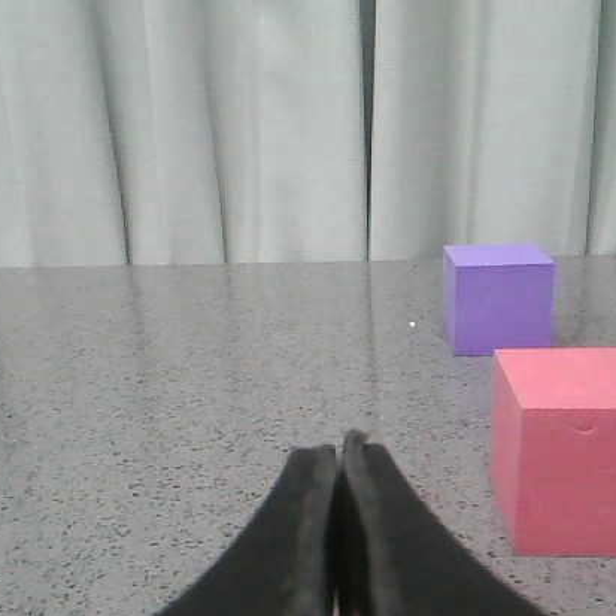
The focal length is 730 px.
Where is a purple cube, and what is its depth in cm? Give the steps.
Position in the image: (500, 296)
Endpoints: (443, 299), (552, 299)
Size in pixels = 552 − 443 = 109 px
Physical size ≈ 6.8 cm
Depth = focal length × physical size / size in pixels = 730 × 6.8 / 109 = 45.5 cm
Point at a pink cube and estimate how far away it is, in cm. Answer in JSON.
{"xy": [589, 449], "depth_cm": 26.0}
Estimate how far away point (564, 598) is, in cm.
25.3
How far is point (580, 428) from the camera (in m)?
0.26
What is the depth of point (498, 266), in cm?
44.5
